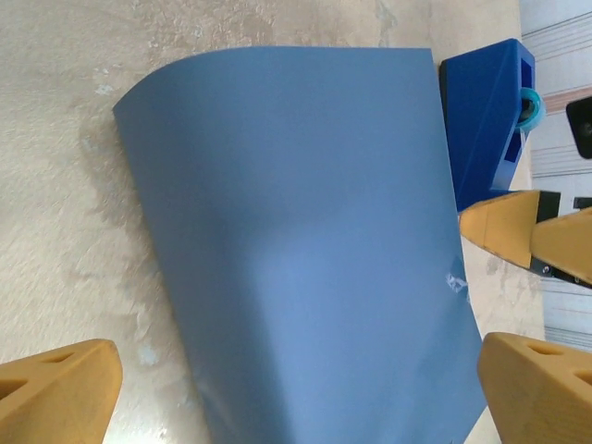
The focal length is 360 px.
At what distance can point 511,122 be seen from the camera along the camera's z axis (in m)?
0.308

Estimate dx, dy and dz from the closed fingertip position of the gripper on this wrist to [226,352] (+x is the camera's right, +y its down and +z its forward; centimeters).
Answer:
(-2.5, 1.4, 3.6)

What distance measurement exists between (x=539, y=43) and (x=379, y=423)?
2.200 feet

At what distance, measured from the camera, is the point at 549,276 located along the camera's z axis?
0.263 metres

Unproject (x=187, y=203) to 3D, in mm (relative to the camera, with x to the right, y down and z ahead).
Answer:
(-35, -5, 119)

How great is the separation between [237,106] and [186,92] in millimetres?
16

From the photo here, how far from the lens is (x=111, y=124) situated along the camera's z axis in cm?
15.1

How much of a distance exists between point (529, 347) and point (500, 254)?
0.685 feet

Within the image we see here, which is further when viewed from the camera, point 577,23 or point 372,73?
point 577,23

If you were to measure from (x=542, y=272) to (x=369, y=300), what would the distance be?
0.193m

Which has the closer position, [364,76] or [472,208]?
[364,76]

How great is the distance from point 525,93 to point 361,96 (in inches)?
9.93

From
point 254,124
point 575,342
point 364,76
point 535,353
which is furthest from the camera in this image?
point 575,342

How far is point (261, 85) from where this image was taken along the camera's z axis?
0.113 meters

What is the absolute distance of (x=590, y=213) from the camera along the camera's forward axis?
17.1 centimetres

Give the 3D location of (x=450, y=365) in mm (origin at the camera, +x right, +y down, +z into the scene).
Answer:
(84, 78, 190)

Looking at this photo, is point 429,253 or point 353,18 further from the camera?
point 353,18

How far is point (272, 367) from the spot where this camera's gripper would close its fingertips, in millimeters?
33

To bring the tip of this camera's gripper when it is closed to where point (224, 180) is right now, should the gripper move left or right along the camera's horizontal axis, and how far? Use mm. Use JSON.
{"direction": "left", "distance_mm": 22}

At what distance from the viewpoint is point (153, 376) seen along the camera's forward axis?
162 millimetres

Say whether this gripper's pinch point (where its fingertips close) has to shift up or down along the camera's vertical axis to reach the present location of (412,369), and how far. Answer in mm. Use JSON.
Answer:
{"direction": "down", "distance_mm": 36}

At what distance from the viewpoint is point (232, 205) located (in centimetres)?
11.3

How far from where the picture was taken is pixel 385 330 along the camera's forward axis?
155 millimetres

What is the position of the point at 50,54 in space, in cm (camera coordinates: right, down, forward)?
(-9.3, -6.4, 13.7)

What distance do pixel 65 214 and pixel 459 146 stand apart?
323 mm

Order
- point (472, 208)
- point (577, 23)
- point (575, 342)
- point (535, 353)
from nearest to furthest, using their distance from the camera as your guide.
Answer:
point (535, 353)
point (472, 208)
point (577, 23)
point (575, 342)

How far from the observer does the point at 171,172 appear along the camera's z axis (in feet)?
0.390
